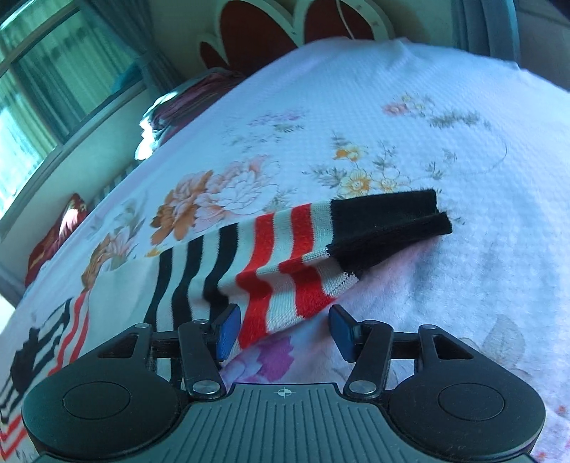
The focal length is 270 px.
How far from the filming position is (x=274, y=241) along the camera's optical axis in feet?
0.669

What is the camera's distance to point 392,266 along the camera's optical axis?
165 mm

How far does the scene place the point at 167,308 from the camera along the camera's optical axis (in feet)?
0.671

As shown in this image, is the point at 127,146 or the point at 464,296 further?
the point at 127,146

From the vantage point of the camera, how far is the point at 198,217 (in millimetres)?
276

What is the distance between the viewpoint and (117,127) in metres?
1.402

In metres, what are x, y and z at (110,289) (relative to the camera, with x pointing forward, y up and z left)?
(0.254, -0.049, 0.199)

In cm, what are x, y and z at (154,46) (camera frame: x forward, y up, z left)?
(118.6, 127.4, 83.4)

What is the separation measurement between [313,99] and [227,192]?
189 mm

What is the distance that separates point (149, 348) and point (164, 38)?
1951mm

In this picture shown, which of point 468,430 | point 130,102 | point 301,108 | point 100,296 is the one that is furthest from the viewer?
point 130,102

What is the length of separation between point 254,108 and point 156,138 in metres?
0.630

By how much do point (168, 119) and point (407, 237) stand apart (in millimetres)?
921

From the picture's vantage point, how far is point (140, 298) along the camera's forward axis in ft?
0.767

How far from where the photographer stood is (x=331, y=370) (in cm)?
14.2

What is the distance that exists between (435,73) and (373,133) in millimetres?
181

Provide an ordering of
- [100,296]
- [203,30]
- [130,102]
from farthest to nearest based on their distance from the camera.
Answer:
1. [130,102]
2. [203,30]
3. [100,296]

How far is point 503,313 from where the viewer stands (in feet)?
0.378

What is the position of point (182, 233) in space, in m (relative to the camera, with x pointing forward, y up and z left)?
(0.271, 0.014, 0.109)

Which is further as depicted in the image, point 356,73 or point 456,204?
point 356,73

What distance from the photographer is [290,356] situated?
0.513 ft

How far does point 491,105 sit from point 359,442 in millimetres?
346

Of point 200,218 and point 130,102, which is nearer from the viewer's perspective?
point 200,218
